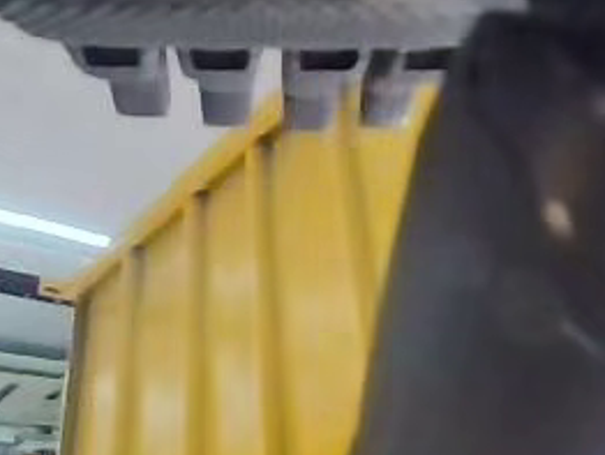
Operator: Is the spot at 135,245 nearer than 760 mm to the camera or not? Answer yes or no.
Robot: Yes.
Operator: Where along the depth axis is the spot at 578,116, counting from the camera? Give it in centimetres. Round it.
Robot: The distance from the camera to the spot at 578,116 is 5 cm.
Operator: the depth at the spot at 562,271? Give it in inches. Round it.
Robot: The spot at 562,271 appears at a camera distance of 2 in.
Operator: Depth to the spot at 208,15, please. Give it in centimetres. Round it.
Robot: The spot at 208,15 is at a depth of 6 cm.
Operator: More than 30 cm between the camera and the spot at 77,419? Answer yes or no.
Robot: Yes.
